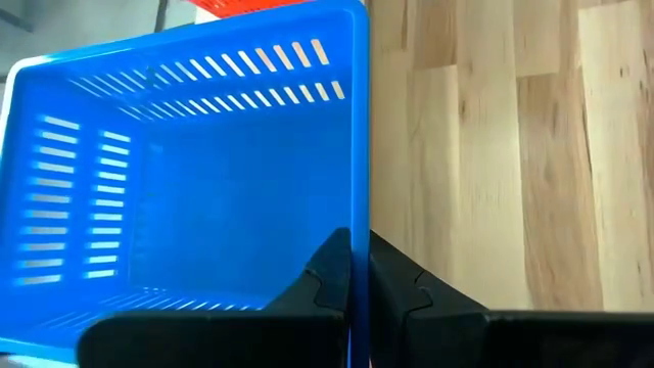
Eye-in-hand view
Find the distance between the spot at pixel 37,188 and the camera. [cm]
It's roughly 17.2 cm from the lens.
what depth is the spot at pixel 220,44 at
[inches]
Maybe 5.5 in.
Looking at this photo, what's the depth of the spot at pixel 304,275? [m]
Somewhere near 0.072 m.
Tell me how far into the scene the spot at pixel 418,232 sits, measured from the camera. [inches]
About 10.8 in from the camera.
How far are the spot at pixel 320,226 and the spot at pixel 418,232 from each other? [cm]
About 12.7 cm.
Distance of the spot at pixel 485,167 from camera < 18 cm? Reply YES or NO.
NO
